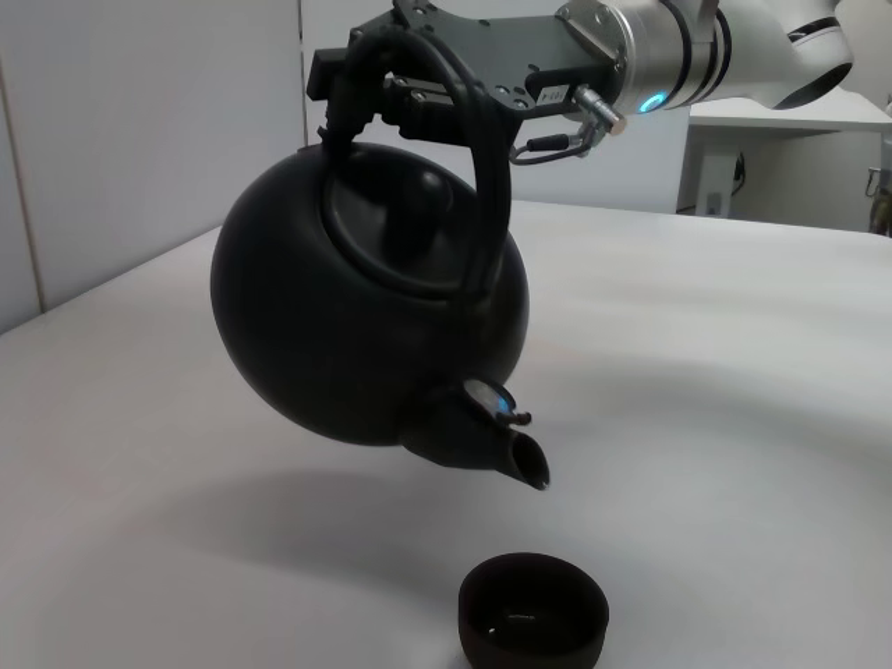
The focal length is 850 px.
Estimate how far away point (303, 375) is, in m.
0.291
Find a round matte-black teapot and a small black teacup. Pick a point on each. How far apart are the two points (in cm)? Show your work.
Round matte-black teapot: pixel (370, 314), depth ≈ 28.1 cm
Small black teacup: pixel (533, 611), depth ≈ 31.7 cm
Difference across the image ≈ 12.4 cm
Depth difference = 31.7 − 28.1 = 3.6 cm
Straight-line distance = √(difference across the image² + depth difference²) = √(12.4² + 3.6²) = 12.9 cm
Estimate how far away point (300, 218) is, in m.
0.291
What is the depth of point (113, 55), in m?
0.623
